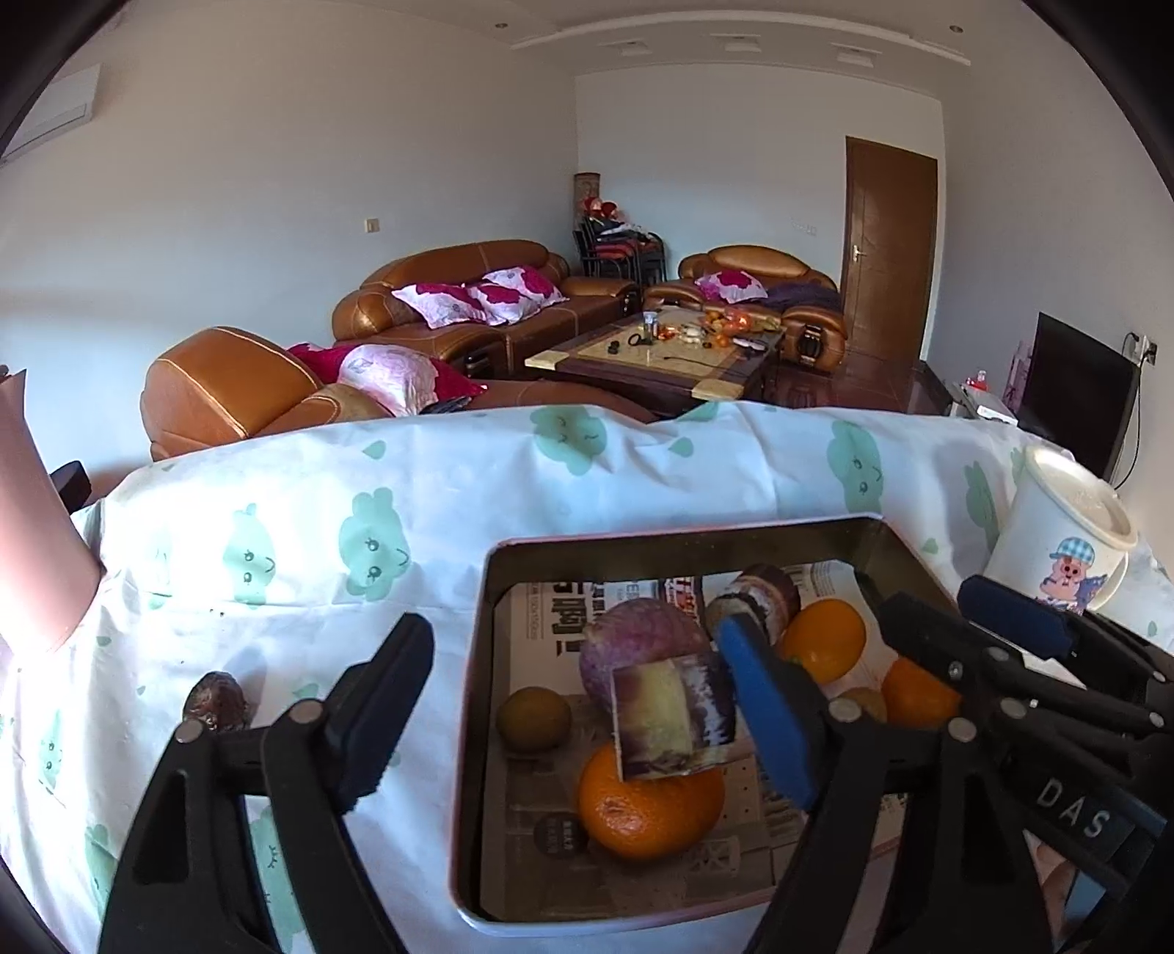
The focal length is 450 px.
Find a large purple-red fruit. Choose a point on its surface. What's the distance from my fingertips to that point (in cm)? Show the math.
Where the fingertips would meet: pixel (573, 618), depth ≈ 13.1 cm
Large purple-red fruit: pixel (637, 630), depth ≈ 14.4 cm
Ahead = object depth − fingertip depth = 14.4 − 13.1 = 1.3 cm
Right of the fingertips ≈ 2.2 cm
Down from the fingertips ≈ 0.8 cm
Distance = √(ahead² + right² + down²) = √(1.3² + 2.2² + 0.8²) = 2.7 cm
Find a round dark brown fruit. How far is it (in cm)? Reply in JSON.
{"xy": [536, 717], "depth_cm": 14.8}
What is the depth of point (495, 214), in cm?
298.5
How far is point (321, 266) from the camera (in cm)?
198.0
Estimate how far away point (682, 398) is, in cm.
136.3
